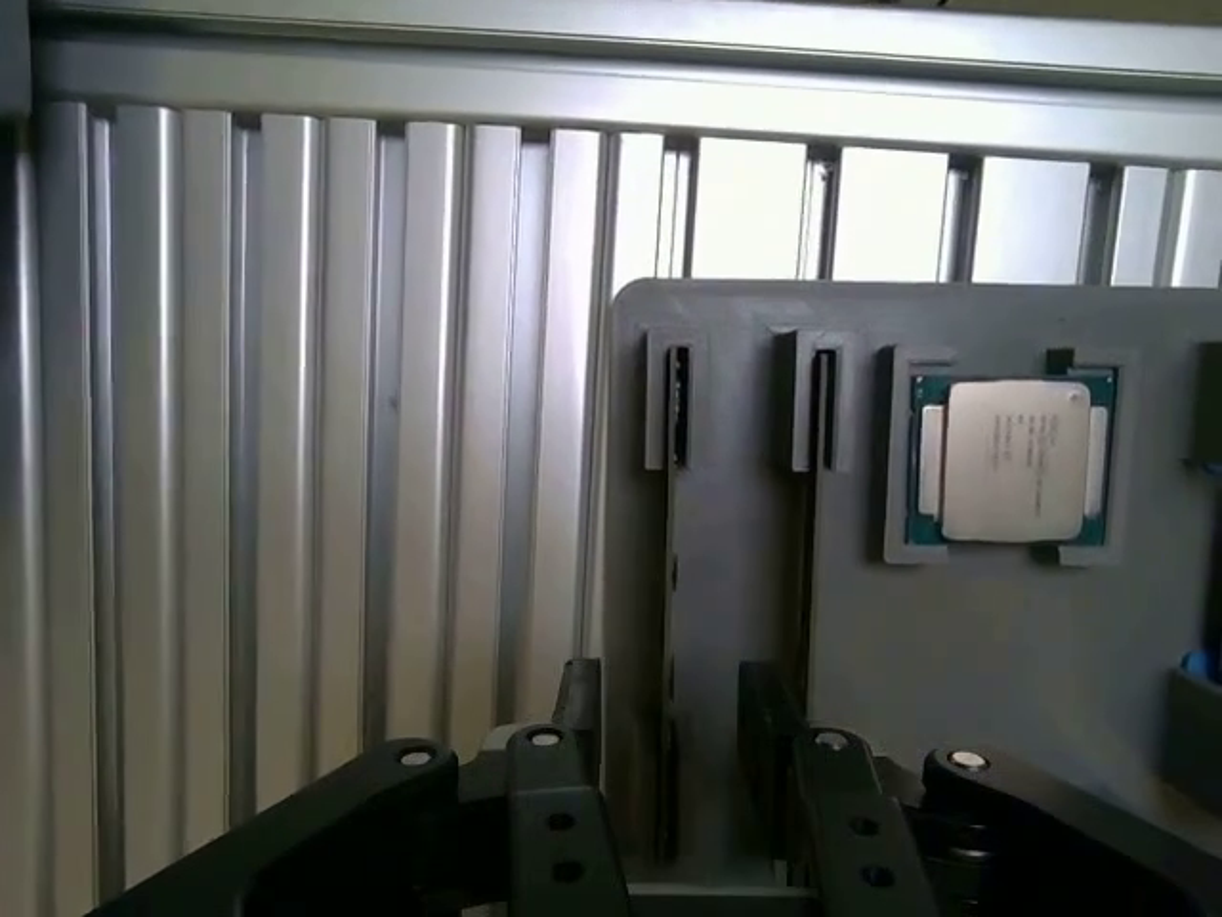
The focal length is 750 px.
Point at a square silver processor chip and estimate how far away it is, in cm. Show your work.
Location: (1016, 453)
Endpoints: (1015, 381), (1015, 541)
Size in the image = 541 - 381 = 160 px
Real size ≈ 4.2 cm
Depth = focal length × real size / size in the image = 750 × 4.2 / 160 = 19.7 cm
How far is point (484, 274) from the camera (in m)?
0.212
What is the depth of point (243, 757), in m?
0.225
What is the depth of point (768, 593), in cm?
21.0
